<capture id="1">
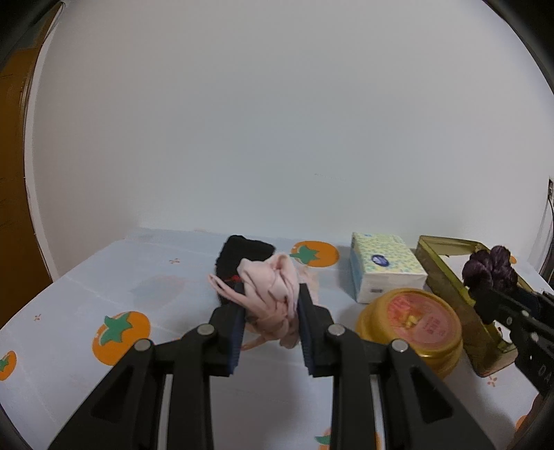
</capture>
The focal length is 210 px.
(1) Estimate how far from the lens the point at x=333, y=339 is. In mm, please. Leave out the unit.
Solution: 73
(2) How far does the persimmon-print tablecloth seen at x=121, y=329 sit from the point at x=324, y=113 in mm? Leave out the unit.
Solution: 455
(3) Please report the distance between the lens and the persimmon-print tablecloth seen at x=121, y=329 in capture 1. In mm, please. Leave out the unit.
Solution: 192
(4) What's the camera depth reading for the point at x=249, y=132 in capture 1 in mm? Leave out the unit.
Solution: 368
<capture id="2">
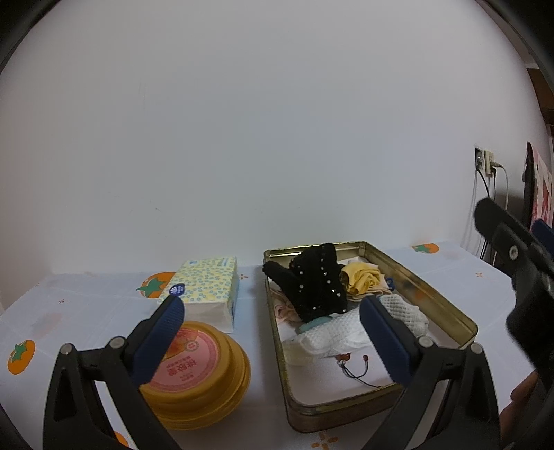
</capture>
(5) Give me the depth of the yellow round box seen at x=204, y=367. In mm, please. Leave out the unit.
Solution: 131
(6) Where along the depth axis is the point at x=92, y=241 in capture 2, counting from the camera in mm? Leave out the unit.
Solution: 367
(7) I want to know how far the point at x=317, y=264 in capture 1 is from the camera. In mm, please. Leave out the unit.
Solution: 346
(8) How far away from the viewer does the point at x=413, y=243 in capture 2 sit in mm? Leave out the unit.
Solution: 454
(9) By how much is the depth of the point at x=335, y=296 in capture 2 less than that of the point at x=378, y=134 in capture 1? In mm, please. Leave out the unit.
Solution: 117
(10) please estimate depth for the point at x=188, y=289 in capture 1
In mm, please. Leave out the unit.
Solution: 279
